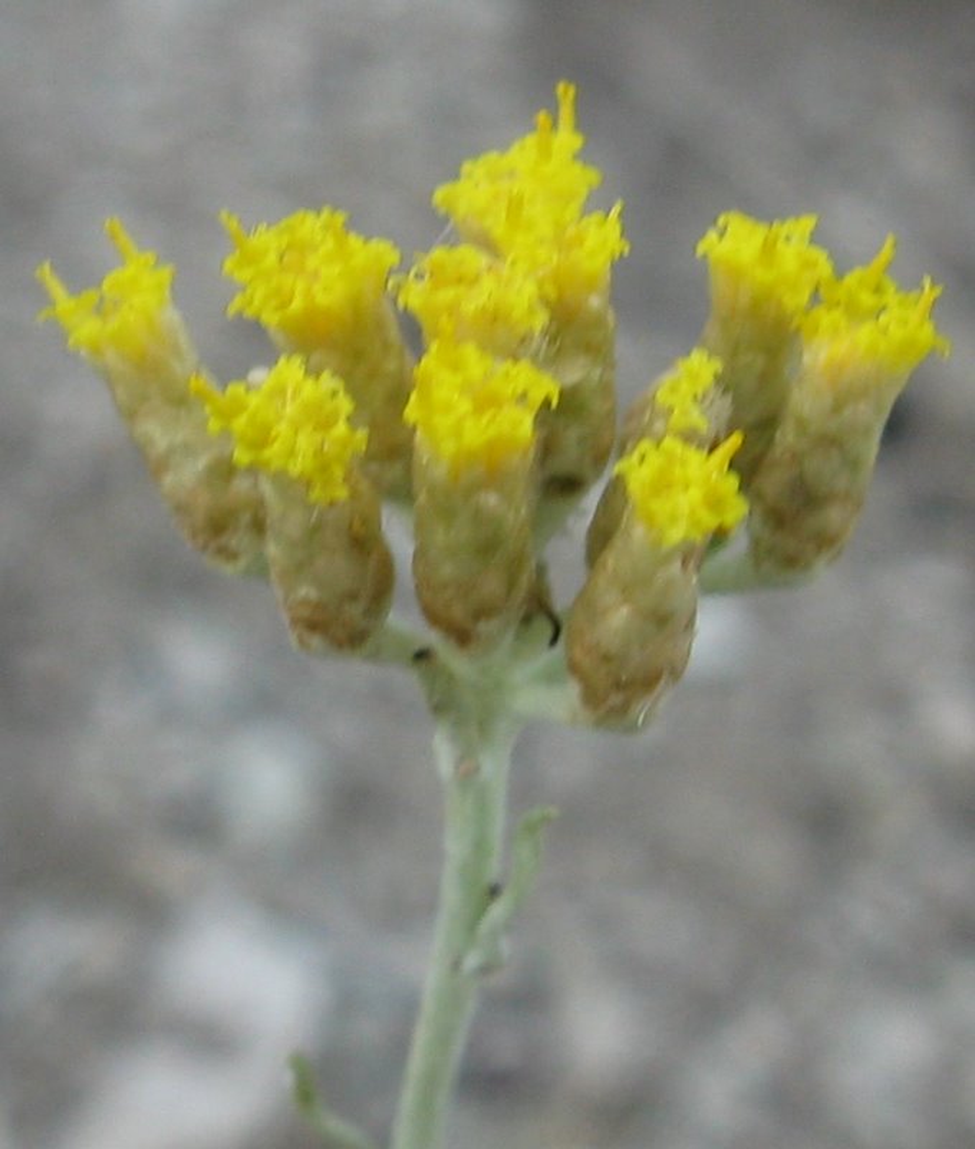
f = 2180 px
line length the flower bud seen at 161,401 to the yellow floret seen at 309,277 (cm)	0.3
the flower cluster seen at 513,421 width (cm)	1.2
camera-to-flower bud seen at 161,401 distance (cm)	3.6
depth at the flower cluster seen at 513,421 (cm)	3.3
